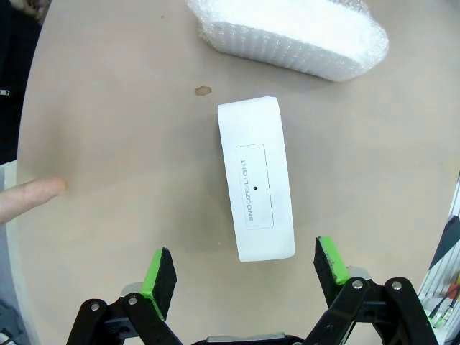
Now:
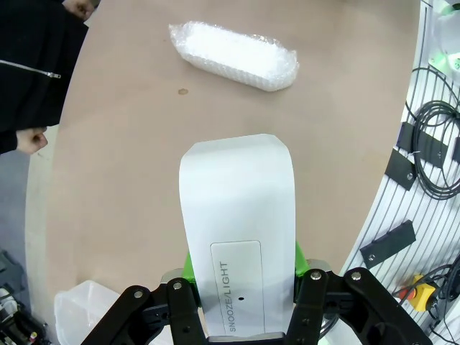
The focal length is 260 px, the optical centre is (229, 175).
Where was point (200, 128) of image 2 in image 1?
hidden
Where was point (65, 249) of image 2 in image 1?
[57, 326]
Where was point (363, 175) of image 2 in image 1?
[441, 182]
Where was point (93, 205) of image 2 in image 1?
[83, 274]
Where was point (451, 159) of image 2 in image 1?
out of view
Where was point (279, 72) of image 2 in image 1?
[372, 52]
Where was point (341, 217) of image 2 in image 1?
[420, 238]
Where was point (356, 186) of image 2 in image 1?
[435, 197]
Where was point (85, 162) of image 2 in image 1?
[59, 216]
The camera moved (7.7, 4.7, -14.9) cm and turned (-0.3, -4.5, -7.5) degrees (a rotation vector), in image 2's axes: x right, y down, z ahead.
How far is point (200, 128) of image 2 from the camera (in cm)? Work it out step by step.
Match in image 1: hidden, so can't triangulate
Estimated depth ≈ 40.7 cm
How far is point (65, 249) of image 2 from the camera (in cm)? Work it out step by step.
Match in image 1: (57, 326)
Lens distortion: too large to triangulate
Estimated depth ≈ 47.9 cm
